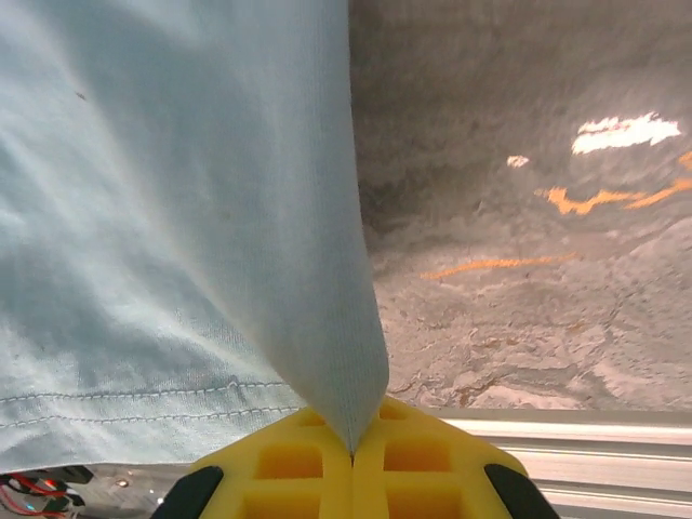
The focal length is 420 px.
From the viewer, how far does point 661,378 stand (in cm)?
12.6

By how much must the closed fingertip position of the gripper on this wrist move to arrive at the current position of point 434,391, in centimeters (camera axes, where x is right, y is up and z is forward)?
(3.1, -1.3, 6.3)

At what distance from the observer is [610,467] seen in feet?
0.514

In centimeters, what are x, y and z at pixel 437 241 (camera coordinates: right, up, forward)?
(2.5, 0.5, 11.7)

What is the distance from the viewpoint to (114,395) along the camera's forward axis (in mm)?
183

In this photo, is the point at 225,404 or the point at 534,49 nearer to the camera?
the point at 534,49

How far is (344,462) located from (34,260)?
0.503ft

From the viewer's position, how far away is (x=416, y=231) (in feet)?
0.383

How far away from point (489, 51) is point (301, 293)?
63 mm

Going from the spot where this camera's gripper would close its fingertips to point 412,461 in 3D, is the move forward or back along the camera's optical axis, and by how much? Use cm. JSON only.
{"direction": "back", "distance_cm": 2.1}

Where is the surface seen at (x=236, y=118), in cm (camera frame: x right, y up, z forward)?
(-2.8, 3.6, 10.7)

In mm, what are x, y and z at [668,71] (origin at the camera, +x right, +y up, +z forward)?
(62, 36, 81)

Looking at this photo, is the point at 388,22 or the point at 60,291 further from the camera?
the point at 60,291

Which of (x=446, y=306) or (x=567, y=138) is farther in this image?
(x=446, y=306)

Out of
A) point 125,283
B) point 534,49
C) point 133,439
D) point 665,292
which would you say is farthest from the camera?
point 133,439

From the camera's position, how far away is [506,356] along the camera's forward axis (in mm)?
136

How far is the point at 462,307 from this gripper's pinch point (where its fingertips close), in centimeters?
5.4

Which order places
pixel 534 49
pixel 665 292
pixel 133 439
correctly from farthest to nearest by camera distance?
pixel 133 439 → pixel 665 292 → pixel 534 49

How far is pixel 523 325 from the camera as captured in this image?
5.00 inches

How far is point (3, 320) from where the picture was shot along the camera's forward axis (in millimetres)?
173

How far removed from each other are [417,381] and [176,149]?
0.111 meters

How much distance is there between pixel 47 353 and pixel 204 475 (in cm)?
16.1

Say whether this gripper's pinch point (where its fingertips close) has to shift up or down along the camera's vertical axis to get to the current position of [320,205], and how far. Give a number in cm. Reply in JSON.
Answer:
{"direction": "up", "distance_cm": 4.7}

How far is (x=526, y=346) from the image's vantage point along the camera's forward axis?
13.2cm

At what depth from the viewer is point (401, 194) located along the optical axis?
11.1 centimetres

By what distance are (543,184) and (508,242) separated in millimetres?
18
